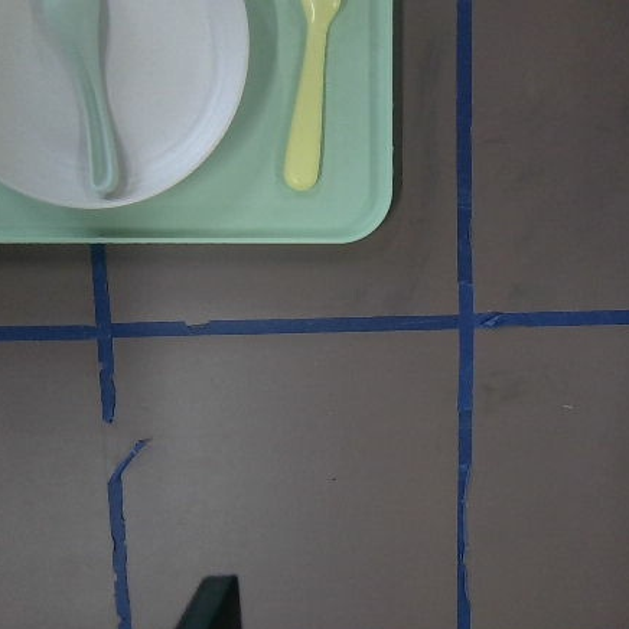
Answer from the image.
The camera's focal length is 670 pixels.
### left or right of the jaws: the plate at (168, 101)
I'd say left.

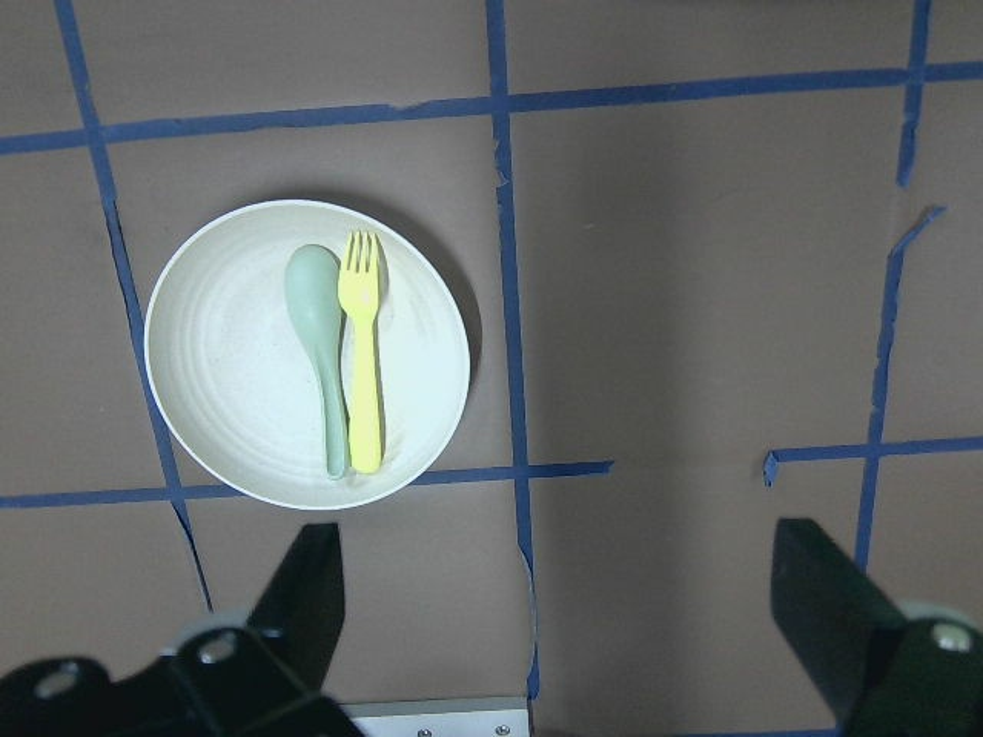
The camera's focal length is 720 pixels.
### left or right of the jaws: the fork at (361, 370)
I'd say left.

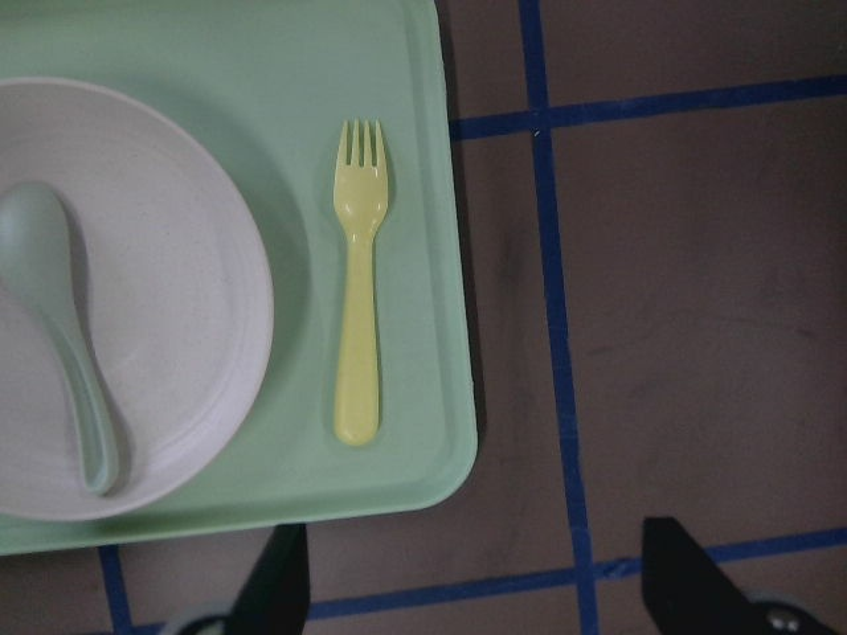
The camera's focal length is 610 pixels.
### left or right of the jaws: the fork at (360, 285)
I'd say left.

